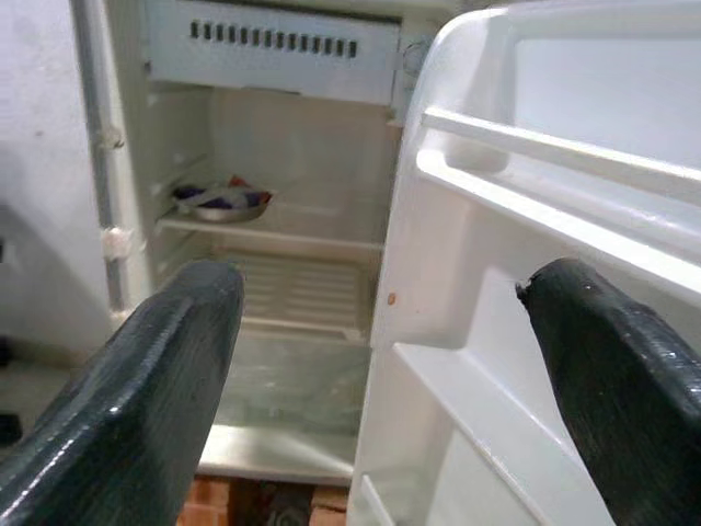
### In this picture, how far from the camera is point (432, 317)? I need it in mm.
Roughly 478 millimeters.

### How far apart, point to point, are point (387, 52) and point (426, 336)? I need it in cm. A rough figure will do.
Roughly 36 centimeters.

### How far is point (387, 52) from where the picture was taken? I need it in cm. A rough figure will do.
Roughly 56 centimeters.

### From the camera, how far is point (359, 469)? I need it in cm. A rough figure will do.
Roughly 57 centimeters.

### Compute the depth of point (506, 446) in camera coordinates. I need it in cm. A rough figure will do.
Roughly 36 centimeters.

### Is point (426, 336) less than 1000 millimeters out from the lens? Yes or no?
Yes.

